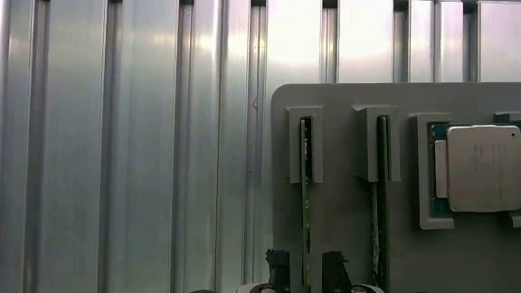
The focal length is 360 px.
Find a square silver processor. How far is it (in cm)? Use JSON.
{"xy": [483, 152], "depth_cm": 17.6}
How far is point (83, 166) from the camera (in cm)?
19.1
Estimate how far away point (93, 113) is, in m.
0.192
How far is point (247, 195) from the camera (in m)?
0.194
